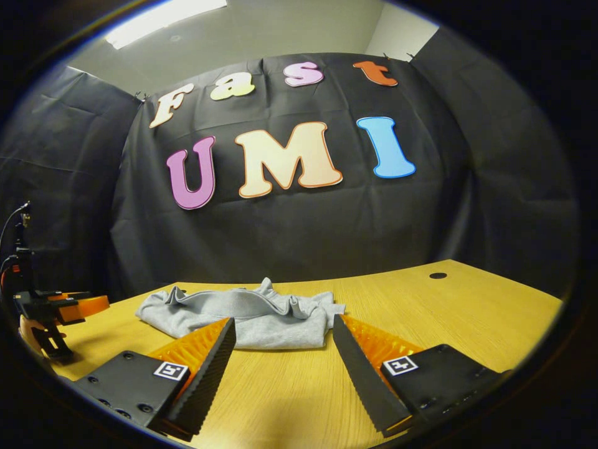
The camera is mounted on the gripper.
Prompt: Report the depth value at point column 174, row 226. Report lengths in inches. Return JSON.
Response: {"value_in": 28.8}

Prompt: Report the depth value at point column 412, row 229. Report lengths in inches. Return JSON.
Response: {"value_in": 24.2}

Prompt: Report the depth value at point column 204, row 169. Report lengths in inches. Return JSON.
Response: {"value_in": 27.5}

